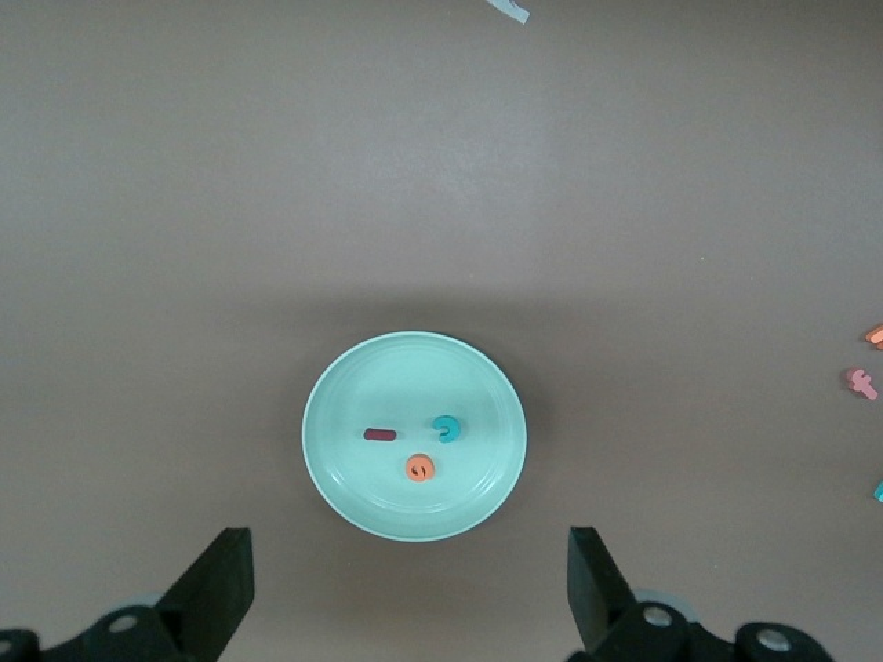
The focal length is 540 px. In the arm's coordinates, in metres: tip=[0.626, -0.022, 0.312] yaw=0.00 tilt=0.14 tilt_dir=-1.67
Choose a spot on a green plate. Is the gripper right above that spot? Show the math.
Green plate: pixel (403, 379)
Spot straight below the gripper: (438, 324)
Gap right in the image: about -0.033 m
Gap up in the image: about -0.048 m
Image right, in the arm's axes = (cos(yaw), sin(yaw)) = (cos(0.00), sin(0.00)) = (1.000, 0.000)
Image up, in the arm's axes = (-sin(yaw), cos(yaw)) = (0.000, 1.000)
Move = gap right * image right + gap up * image up = -0.033 * (1.000, 0.000) + (-0.048) * (0.000, 1.000) = (-0.033, -0.048) m
Goal = tip + move = (0.626, -0.022) + (-0.033, -0.048) = (0.593, -0.070) m
Distance to move = sqrt((-0.033)^2 + (-0.048)^2) = 0.058 m
Lined up (within 0.02 m)? 0.058 >= 0.02, so no
